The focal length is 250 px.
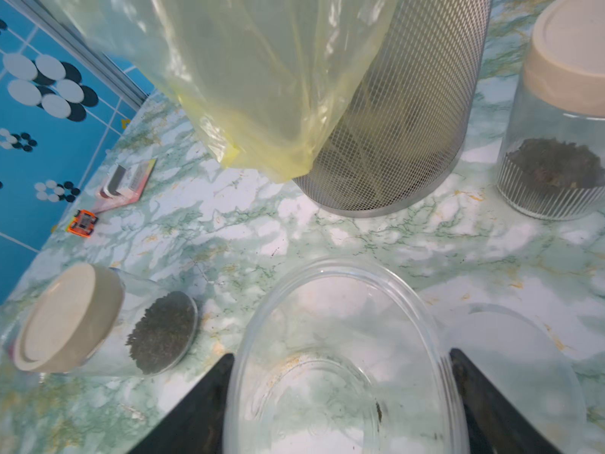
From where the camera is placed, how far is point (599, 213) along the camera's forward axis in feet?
0.597

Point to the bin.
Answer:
(590, 102)

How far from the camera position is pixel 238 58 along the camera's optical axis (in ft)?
0.314

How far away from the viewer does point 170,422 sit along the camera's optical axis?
73mm

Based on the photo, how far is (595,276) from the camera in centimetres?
16.7

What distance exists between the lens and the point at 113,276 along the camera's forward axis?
0.242m

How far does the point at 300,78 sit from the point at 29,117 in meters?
0.799

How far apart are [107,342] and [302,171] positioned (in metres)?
0.214

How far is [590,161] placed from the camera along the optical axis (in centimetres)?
13.7

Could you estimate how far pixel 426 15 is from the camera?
12.7 cm

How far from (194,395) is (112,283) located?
19.8 centimetres

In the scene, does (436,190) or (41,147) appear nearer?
(436,190)

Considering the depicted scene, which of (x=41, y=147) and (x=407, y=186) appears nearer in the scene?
(x=407, y=186)

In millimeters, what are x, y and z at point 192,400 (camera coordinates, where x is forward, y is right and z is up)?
(81, -32, -48)

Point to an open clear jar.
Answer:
[343, 315]

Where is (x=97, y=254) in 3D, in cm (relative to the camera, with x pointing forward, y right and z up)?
(47.2, -34.2, -4.3)

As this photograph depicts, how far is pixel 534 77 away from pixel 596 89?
0.095 feet

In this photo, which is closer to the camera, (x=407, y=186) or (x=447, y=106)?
(x=447, y=106)

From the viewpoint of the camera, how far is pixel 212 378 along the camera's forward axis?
0.295ft
